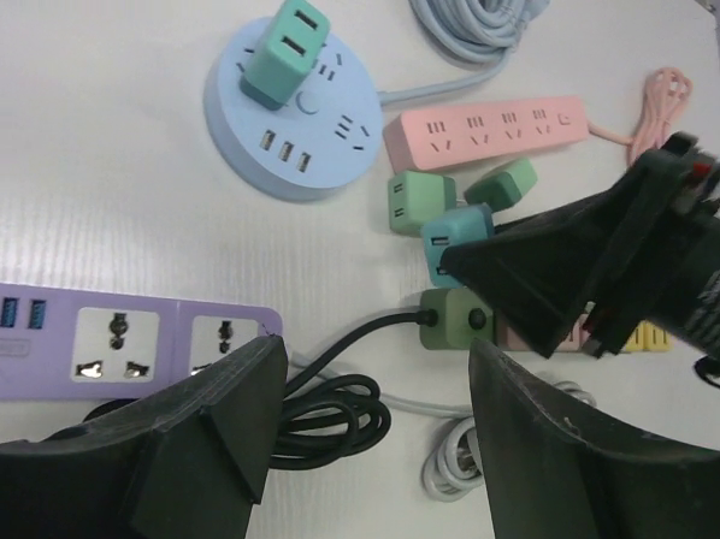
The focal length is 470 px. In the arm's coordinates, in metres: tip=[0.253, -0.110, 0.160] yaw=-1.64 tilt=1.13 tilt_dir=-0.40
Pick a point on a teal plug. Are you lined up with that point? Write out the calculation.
Teal plug: at (287, 48)
Where the gripper would land if it went straight down: (236, 349)
Gap right in the image ≈ -0.005 m (measured in the arm's xy plane; from this camera angle, the point appears right of the landing spot)
Gap up in the image ≈ 0.147 m
Image right, in the arm's axes = (cos(yaw), sin(yaw)) = (cos(-1.64), sin(-1.64)) = (-0.069, -0.998)
Image up, in the arm's axes = (-sin(yaw), cos(yaw)) = (0.998, -0.069)
Move = gap right × image right + gap up × image up = -0.005 × (-0.069, -0.998) + 0.147 × (0.998, -0.069) = (0.147, -0.005) m
New position = tip + move = (0.253, -0.110) + (0.147, -0.005) = (0.400, -0.115) m
Length of the move = √(0.147² + (-0.005)²) = 0.147 m
Lined up (within 0.02 m)? 0.147 ≥ 0.02, so no
